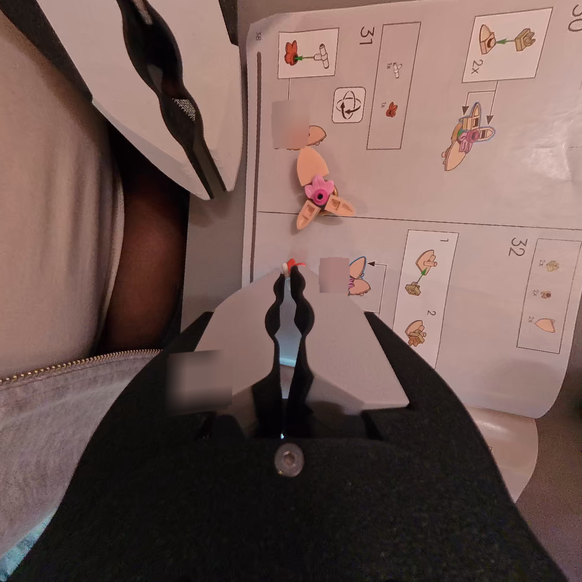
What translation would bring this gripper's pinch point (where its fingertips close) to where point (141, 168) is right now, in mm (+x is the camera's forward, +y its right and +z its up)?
(44, -113, 83)

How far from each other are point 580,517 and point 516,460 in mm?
51

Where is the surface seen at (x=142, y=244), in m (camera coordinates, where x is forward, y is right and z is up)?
(0.187, -0.114, 0.035)

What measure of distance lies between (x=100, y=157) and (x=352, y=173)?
16.3 cm

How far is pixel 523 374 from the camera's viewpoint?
0.13 meters

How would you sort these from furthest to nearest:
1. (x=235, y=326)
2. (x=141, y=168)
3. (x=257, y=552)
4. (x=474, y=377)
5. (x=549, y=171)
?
(x=141, y=168), (x=474, y=377), (x=549, y=171), (x=235, y=326), (x=257, y=552)

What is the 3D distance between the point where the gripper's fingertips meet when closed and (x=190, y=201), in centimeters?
8.6

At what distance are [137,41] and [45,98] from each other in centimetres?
7.3

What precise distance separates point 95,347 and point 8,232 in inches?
3.72

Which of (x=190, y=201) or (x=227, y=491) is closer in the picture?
(x=227, y=491)

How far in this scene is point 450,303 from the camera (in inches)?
5.24

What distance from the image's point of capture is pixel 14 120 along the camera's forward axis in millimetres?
119

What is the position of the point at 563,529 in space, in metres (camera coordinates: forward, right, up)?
(0.139, 0.154, -0.135)

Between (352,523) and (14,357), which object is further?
(14,357)

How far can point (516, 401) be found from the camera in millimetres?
132

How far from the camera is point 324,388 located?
0.07 meters

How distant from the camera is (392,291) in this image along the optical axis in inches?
5.52

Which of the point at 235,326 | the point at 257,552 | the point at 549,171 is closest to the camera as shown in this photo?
the point at 257,552

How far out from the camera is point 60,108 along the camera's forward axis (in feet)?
0.45

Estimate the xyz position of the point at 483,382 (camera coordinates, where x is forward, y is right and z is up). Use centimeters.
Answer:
(13.4, 10.6, -5.1)

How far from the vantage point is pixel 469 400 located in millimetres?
138

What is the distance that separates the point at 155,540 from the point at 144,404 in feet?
0.10

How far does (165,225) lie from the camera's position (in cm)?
19.4

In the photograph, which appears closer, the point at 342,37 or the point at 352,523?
the point at 352,523

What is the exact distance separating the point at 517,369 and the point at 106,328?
0.876ft

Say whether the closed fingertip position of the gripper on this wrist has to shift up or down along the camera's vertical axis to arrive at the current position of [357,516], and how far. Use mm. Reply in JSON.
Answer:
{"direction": "down", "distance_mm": 49}

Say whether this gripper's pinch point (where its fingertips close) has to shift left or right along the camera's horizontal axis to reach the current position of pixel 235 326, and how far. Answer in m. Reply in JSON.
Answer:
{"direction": "left", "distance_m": 0.018}
